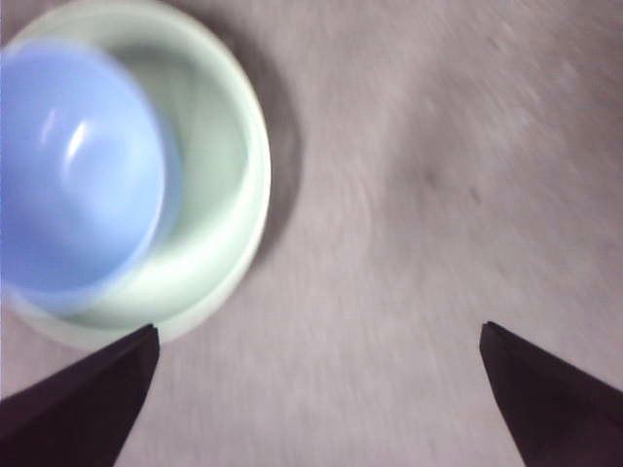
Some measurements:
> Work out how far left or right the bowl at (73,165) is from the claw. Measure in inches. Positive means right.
-6.0
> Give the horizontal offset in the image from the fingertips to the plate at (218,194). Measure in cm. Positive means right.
-6.0
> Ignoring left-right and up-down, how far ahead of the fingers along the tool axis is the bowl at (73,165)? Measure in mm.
164
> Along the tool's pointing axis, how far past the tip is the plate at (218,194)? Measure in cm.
14.7
